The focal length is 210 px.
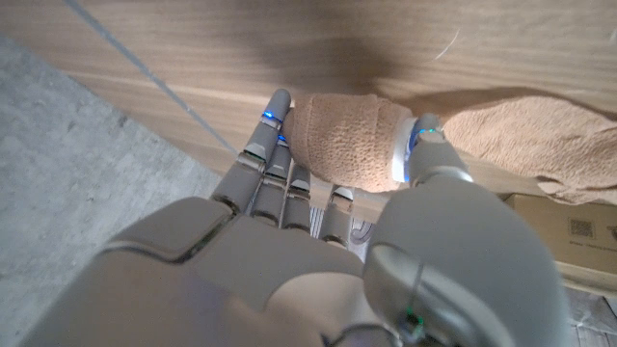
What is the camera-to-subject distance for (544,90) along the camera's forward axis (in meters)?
0.138

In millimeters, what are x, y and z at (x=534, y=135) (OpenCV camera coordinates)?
(173, -33, 166)

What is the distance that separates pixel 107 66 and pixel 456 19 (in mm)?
394

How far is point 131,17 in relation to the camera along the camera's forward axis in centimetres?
19.2

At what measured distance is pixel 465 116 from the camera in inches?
6.83

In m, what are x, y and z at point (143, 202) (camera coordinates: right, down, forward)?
(-0.409, 0.049, 0.518)

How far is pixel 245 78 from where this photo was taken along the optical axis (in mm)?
221

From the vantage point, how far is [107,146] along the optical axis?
43.0 centimetres

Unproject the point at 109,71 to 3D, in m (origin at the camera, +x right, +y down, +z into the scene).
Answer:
(-0.283, -0.140, 0.298)

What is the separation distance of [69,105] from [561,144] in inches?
25.62

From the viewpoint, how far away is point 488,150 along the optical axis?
0.638ft

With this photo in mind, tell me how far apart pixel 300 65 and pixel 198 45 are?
0.100 m

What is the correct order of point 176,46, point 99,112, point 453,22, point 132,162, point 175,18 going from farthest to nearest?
1. point 132,162
2. point 99,112
3. point 176,46
4. point 175,18
5. point 453,22

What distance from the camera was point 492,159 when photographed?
20.1 cm

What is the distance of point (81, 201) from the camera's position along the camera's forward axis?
0.408 metres

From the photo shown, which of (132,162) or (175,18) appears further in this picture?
(132,162)

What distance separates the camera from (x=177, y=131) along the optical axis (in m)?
0.440

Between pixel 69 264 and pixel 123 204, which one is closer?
pixel 69 264

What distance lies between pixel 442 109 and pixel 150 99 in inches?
15.88

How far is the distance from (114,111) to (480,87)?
1.932ft

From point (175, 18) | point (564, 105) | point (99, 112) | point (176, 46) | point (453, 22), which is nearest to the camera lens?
point (453, 22)

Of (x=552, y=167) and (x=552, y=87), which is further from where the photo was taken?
(x=552, y=167)

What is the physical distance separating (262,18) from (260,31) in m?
0.011
